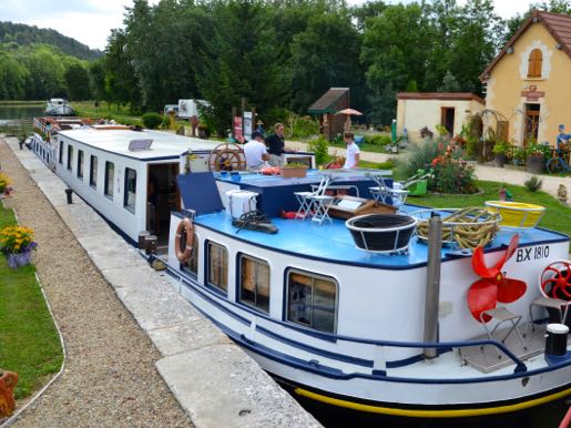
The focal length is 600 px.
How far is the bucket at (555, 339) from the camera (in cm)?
605.9
